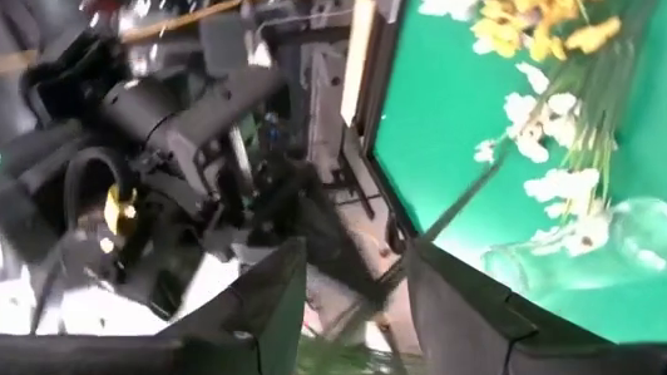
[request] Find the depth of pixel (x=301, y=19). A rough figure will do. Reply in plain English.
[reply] Estimated at 223 centimeters.
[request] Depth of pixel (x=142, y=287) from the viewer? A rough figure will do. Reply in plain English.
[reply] Pixel (x=142, y=287) sits about 18 centimeters away.
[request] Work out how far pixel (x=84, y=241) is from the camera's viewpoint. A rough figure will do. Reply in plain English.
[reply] Maybe 20 centimeters.
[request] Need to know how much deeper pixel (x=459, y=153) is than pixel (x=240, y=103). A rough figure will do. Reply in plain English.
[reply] Just about 39 centimeters.
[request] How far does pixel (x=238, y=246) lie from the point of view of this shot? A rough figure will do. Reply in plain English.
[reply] Approximately 19 centimeters.
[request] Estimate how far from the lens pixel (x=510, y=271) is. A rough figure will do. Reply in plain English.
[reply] That's 27 centimeters.
